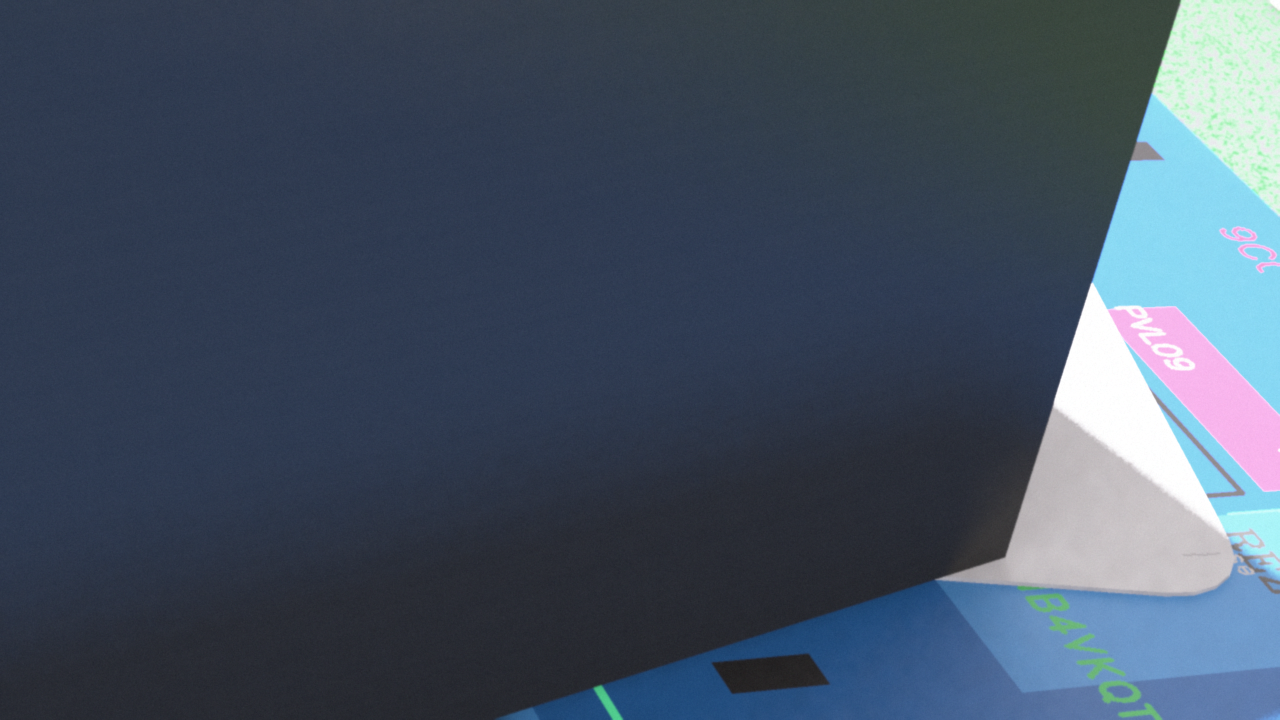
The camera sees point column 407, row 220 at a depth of 436 millimetres.
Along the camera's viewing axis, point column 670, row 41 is 450 millimetres out.
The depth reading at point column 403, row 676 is 484 millimetres.
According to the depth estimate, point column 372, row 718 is 485 millimetres from the camera.
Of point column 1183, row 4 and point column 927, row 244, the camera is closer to point column 927, row 244.
